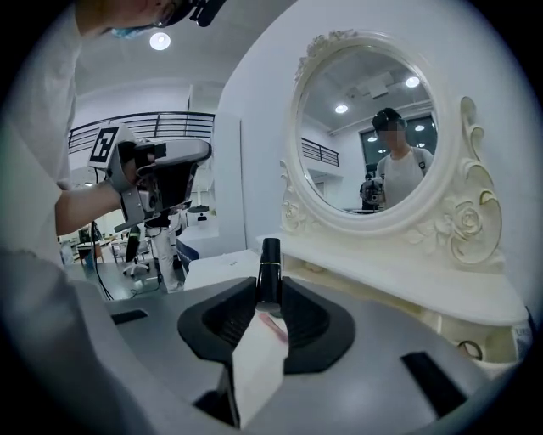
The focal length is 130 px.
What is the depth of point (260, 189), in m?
0.84
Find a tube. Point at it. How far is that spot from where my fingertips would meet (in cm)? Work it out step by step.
Where the fingertips would meet: pixel (264, 275), depth ≈ 10.7 cm
Tube: pixel (270, 270), depth ≈ 10.6 cm
Ahead = object depth - fingertip depth = 10.6 - 10.7 = -0.1 cm
Right of the fingertips ≈ 0.5 cm
Down from the fingertips ≈ -0.5 cm
Straight-line distance = √(ahead² + right² + down²) = √((-0.1)² + 0.5² + (-0.5)²) = 0.7 cm
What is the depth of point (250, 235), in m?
1.09
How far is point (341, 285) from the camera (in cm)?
30.1
